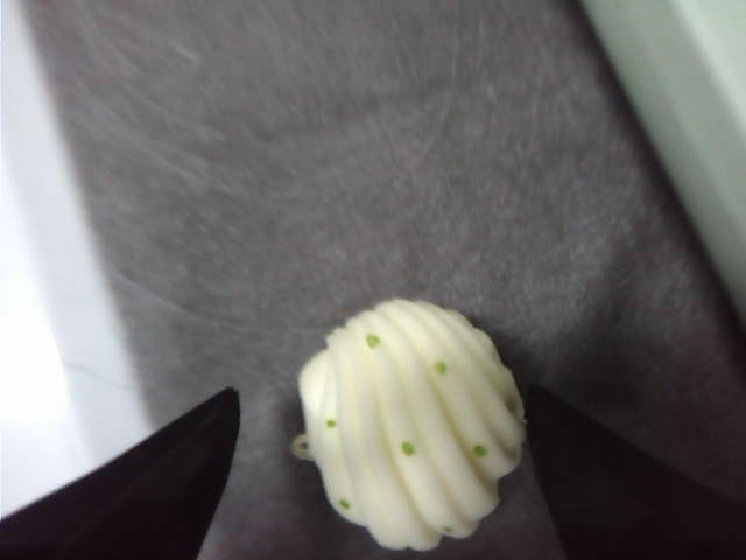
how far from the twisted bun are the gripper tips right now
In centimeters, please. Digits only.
1.6

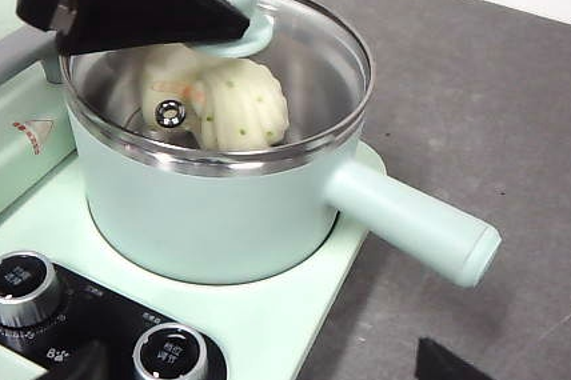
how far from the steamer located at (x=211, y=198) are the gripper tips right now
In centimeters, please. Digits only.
15.6

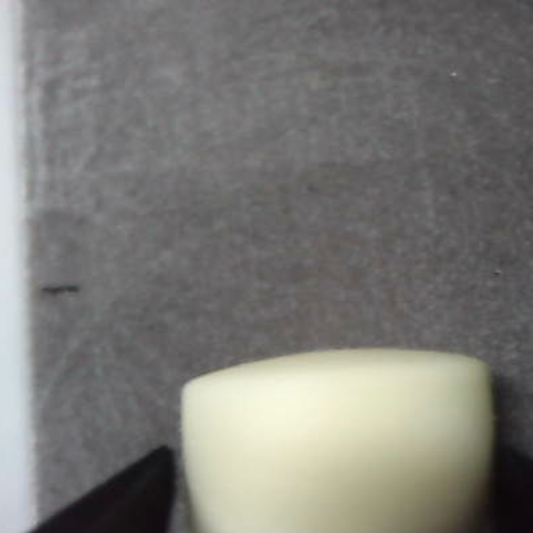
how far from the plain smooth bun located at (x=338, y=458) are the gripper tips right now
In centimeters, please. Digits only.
2.5

